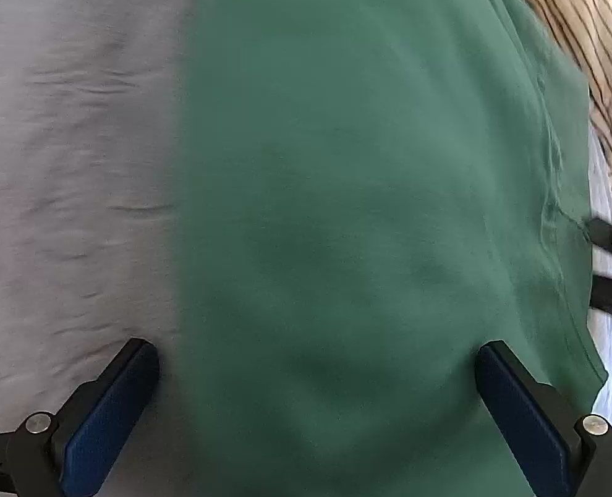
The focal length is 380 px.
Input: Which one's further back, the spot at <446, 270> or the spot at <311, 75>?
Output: the spot at <446, 270>
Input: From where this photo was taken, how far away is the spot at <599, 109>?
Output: 344 mm
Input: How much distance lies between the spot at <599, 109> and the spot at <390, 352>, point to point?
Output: 460 mm
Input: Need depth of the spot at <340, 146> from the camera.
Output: 97 mm
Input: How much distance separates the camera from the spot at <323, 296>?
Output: 98 mm
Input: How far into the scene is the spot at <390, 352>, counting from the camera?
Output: 106 mm
